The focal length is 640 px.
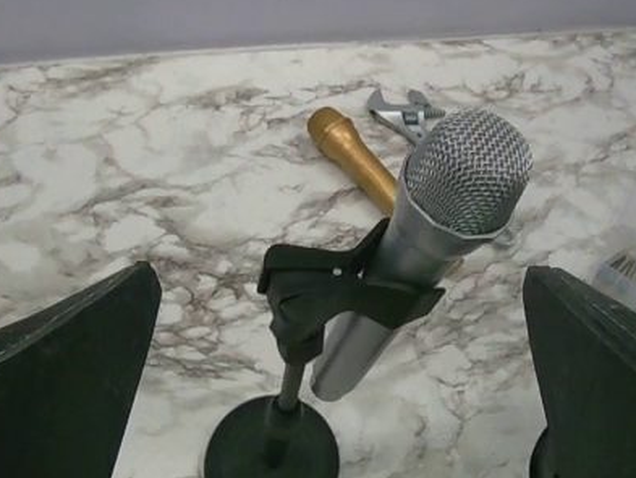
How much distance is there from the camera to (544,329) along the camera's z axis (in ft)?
0.429

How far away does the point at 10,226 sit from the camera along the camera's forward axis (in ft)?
2.082

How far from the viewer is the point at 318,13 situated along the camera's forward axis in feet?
2.612

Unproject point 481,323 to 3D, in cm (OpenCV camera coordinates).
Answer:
(16.4, 8.4, 63.0)

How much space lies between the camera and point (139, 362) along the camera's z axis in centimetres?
14.2

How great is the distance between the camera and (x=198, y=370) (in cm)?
57.7

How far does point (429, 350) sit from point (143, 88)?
444 mm

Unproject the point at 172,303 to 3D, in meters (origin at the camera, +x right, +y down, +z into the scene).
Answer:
(-0.134, 0.060, 0.608)

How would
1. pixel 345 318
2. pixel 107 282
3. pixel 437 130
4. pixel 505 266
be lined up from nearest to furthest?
pixel 107 282 → pixel 437 130 → pixel 345 318 → pixel 505 266

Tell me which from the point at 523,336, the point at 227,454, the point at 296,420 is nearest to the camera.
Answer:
the point at 296,420

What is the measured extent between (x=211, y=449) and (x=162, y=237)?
21.8 cm

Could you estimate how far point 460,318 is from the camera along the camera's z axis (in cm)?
63.1

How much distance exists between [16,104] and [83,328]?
0.689m

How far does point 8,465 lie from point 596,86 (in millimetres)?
906

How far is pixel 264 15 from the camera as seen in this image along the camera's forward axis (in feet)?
2.564

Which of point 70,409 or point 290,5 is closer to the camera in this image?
point 70,409

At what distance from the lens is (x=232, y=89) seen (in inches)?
30.11

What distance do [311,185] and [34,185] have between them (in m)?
0.281

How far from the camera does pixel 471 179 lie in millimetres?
226

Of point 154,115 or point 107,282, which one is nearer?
point 107,282

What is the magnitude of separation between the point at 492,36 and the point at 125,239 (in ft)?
1.901

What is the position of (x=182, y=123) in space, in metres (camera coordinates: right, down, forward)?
(-0.153, -0.131, 0.728)
